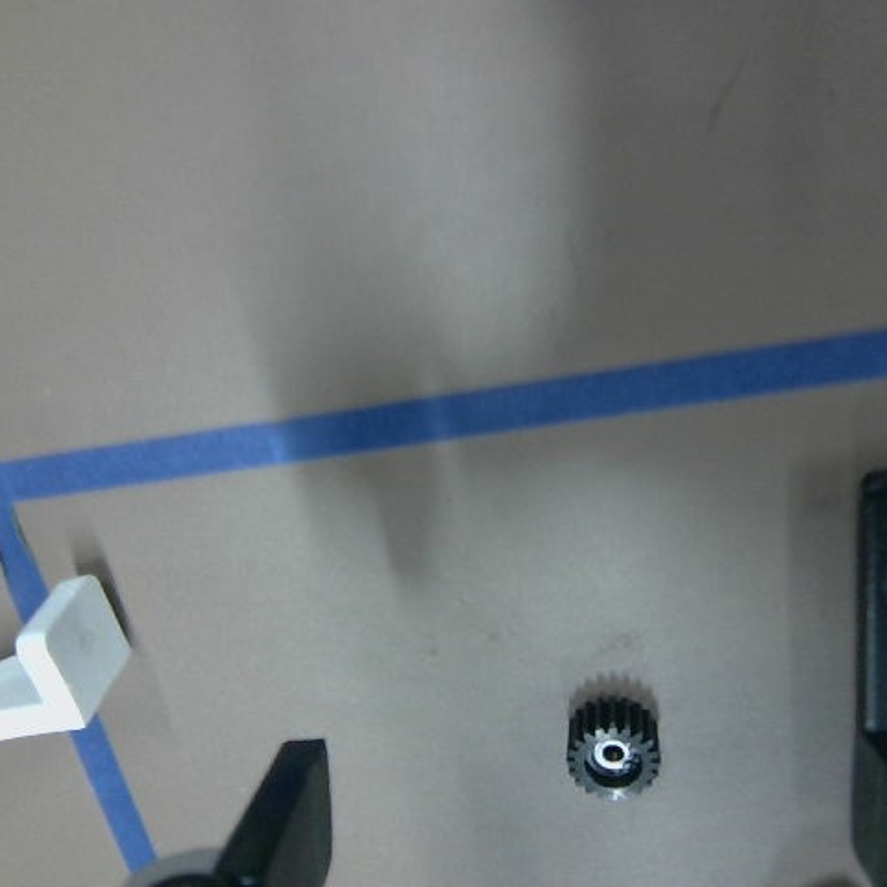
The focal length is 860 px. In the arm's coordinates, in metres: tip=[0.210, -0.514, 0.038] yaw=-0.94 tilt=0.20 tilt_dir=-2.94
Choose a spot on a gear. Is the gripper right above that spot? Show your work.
Gear: at (614, 753)
Where the gripper would land: (588, 645)
Error right in the picture ~ 0.006 m
Error up in the picture ~ -0.026 m
Picture right, in the arm's axes = (cos(yaw), sin(yaw)) = (cos(-0.94), sin(-0.94)) = (0.590, -0.808)
Picture up, in the arm's axes = (-sin(yaw), cos(yaw)) = (0.808, 0.590)
Move = error right * picture right + error up * picture up = 0.006 * (0.590, -0.808) + (-0.026) * (0.808, 0.590) = (-0.017, -0.020) m
New position = tip + move = (0.210, -0.514) + (-0.017, -0.020) = (0.193, -0.534) m
Distance to move = sqrt((-0.017)**2 + (-0.020)**2) = 0.026 m
Lined up (within 0.02 m)? 0.026 >= 0.02, so no
